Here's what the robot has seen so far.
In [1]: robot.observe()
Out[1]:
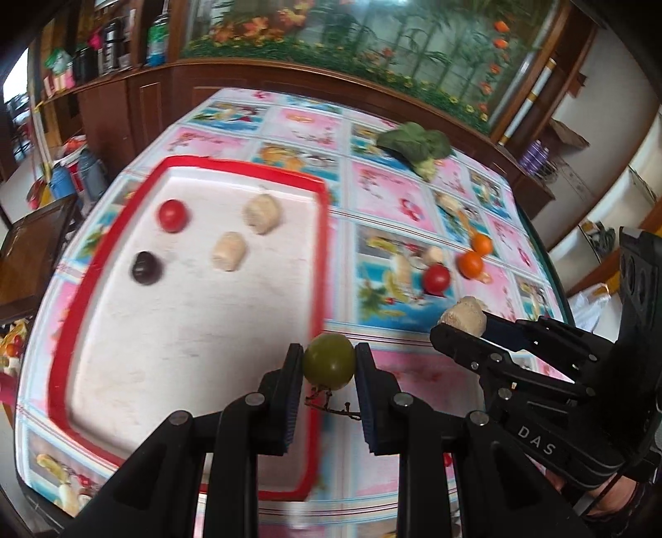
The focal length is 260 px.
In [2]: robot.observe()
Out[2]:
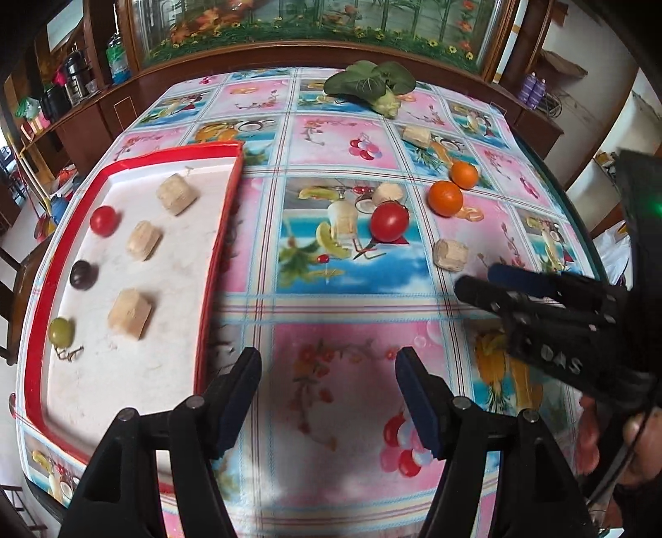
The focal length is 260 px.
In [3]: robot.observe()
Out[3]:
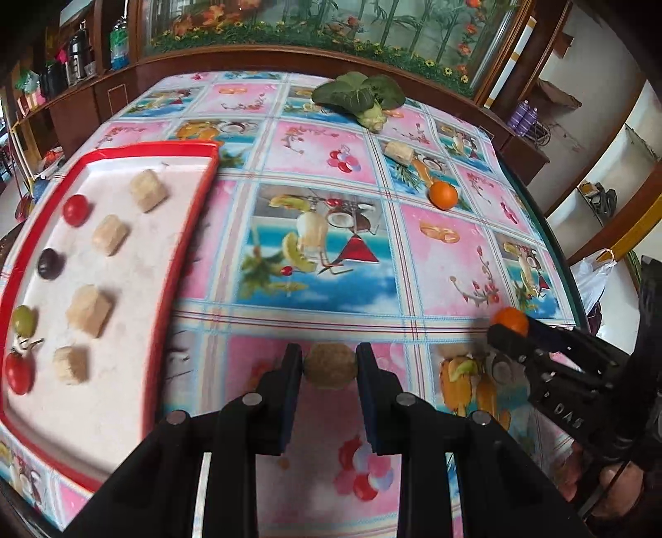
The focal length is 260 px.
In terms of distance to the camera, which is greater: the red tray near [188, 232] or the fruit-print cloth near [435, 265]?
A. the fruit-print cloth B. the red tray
A. the fruit-print cloth
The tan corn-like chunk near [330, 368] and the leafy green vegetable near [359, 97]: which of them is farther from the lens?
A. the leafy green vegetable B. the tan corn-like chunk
A. the leafy green vegetable
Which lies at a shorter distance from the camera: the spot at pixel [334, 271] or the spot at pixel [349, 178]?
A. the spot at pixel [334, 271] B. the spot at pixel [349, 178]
A. the spot at pixel [334, 271]
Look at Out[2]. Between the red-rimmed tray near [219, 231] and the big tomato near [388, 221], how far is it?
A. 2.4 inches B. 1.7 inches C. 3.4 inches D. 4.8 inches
D. 4.8 inches
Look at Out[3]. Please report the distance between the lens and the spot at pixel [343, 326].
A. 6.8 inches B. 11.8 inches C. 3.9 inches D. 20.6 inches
A. 6.8 inches
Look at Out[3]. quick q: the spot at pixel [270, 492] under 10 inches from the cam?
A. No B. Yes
B. Yes
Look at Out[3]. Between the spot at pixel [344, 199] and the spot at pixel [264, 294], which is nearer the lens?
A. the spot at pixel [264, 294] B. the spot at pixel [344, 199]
A. the spot at pixel [264, 294]
